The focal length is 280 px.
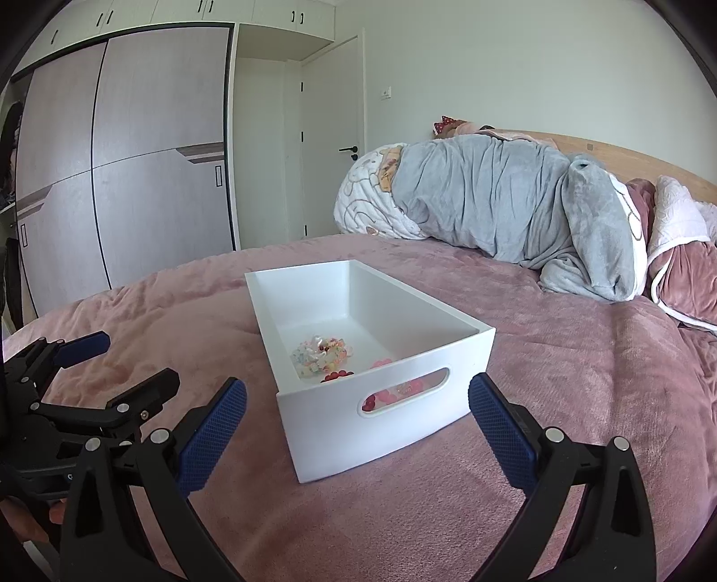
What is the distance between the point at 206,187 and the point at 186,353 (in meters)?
1.549

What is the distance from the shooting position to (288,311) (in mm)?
435

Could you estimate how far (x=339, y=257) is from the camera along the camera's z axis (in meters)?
0.720

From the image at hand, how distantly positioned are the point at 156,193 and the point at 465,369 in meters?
1.792

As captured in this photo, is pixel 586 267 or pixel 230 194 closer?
pixel 586 267

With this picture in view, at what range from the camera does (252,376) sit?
0.306 meters

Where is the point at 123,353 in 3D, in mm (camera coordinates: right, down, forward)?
(-365, 87, 307)

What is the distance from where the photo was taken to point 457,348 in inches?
8.03

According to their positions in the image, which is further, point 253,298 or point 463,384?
point 253,298

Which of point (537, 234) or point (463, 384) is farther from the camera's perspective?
point (537, 234)

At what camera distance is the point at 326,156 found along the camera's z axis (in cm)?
212.4

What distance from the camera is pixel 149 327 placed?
0.374 m

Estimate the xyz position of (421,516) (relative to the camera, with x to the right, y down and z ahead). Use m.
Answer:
(0.043, 0.152, 0.142)

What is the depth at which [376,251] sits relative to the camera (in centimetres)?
78.6

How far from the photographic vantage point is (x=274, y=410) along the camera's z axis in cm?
25.8

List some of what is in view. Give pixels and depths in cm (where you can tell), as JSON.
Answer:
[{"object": "pale multicolour bracelet", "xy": [321, 352]}, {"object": "pink bedspread", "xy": [560, 358], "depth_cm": 28.5}, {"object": "wardrobe", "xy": [148, 161], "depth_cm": 113.2}, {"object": "white door", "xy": [334, 148], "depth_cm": 202.8}, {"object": "white rectangular box", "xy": [448, 340]}]

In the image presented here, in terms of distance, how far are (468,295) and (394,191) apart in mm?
498

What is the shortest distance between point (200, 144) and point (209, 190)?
32.2cm
